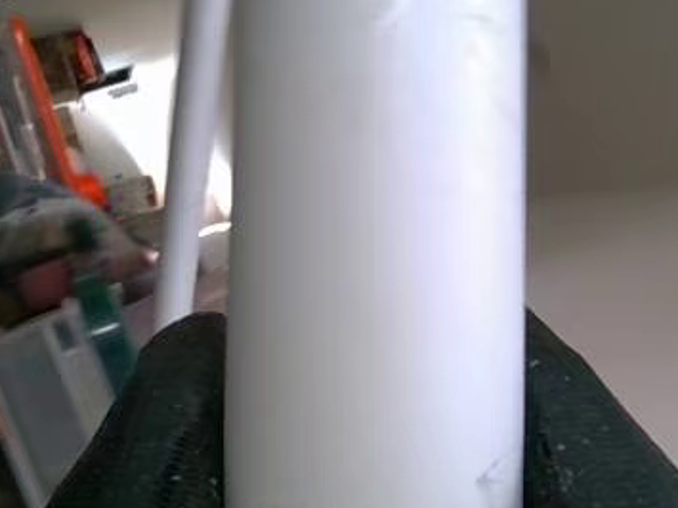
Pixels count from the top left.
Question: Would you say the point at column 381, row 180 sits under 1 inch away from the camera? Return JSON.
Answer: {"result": false}

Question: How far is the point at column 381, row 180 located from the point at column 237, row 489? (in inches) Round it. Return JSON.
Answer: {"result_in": 1}

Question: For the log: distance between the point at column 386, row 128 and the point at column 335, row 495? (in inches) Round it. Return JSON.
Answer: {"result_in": 1}

